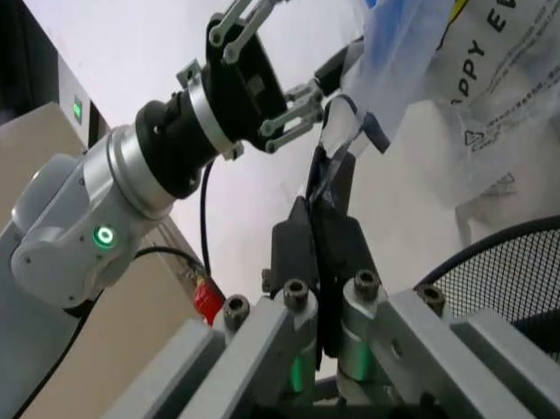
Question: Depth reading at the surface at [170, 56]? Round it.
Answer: 65 cm

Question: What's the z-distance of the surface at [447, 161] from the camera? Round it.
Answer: 42 cm

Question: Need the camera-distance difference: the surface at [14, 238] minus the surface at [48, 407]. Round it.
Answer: -133 cm

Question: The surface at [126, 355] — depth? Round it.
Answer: 190 cm

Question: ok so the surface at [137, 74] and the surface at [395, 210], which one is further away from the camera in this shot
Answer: The surface at [137, 74]

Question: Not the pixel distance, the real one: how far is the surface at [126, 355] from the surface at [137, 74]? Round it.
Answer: 164 cm

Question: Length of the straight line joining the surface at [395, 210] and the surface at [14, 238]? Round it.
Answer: 50 cm

